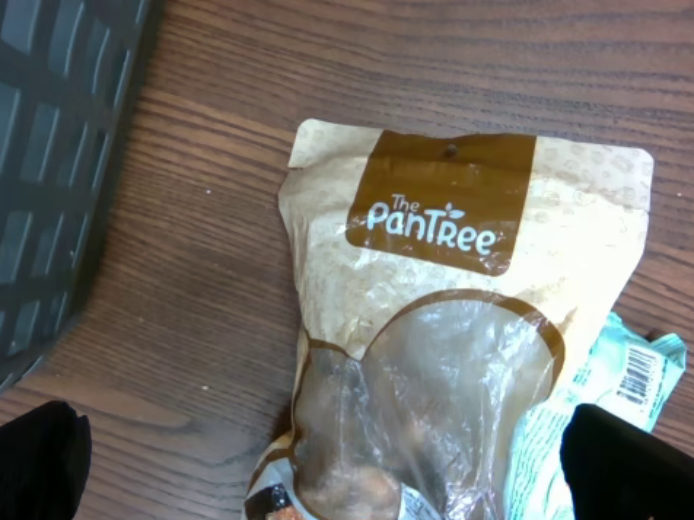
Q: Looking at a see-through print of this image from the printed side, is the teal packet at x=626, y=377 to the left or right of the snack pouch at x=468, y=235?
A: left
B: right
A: B
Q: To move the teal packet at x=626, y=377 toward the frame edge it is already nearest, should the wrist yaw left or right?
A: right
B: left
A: B
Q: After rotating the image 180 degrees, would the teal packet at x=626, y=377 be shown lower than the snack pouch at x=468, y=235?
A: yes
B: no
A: B
